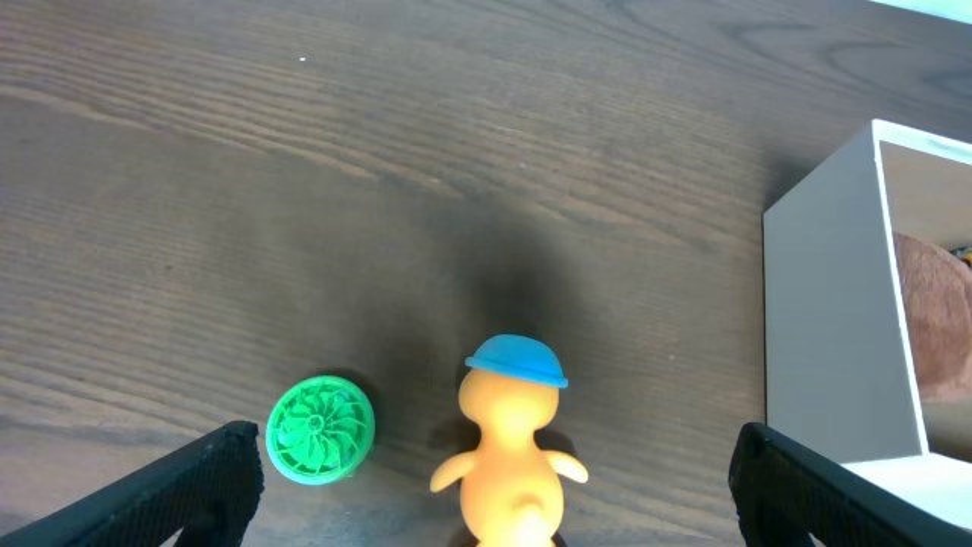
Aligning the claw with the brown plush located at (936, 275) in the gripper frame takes 22.9 cm to the right and 3.8 cm down.
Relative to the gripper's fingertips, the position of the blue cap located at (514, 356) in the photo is higher.
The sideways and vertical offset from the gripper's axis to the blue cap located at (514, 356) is 1.3 cm to the right and 7.3 cm down.
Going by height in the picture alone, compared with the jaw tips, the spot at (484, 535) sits lower.
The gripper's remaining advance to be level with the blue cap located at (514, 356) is 13.4 cm.
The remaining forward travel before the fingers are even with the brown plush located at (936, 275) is 15.4 cm.
